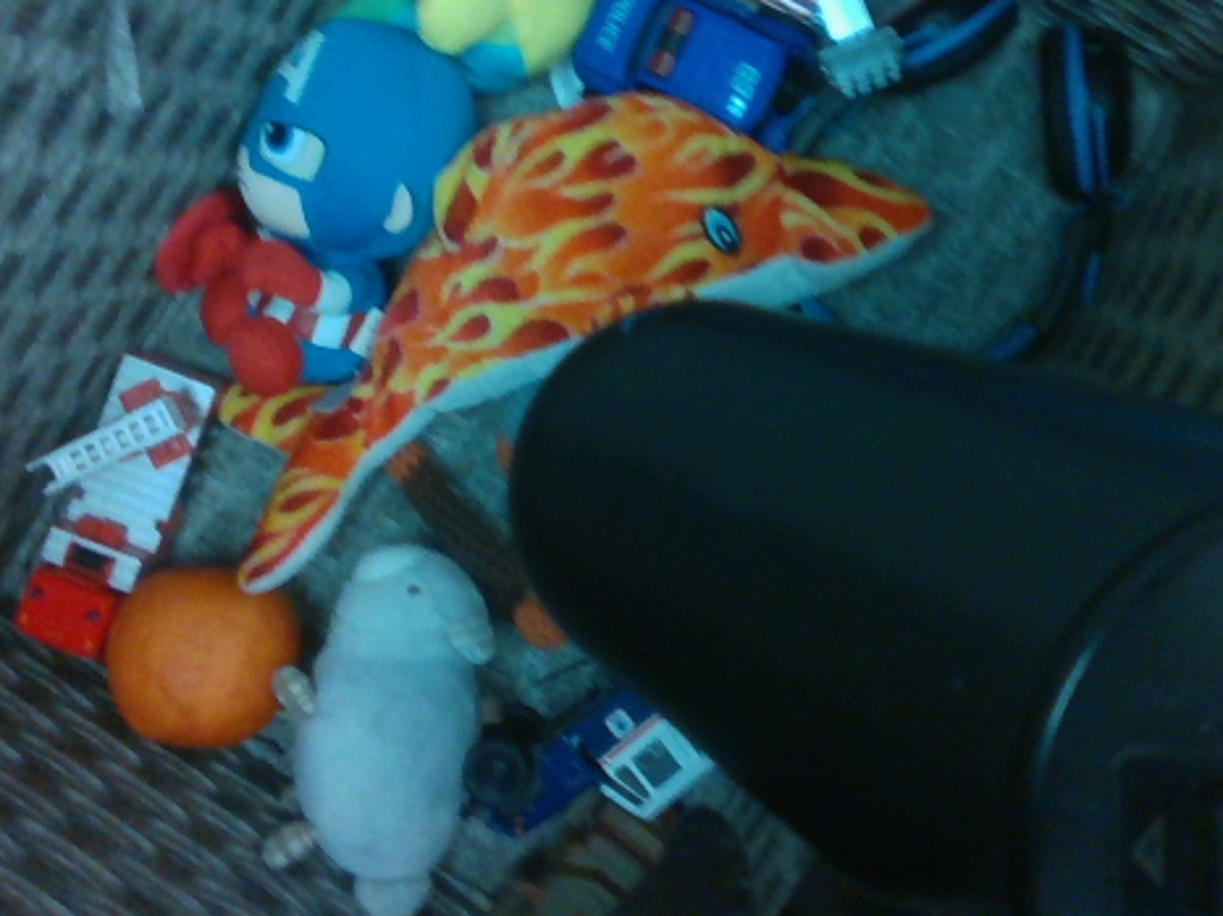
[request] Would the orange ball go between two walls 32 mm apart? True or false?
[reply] false
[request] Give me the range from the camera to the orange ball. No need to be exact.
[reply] 641 mm
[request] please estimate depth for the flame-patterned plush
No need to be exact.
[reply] 604 mm
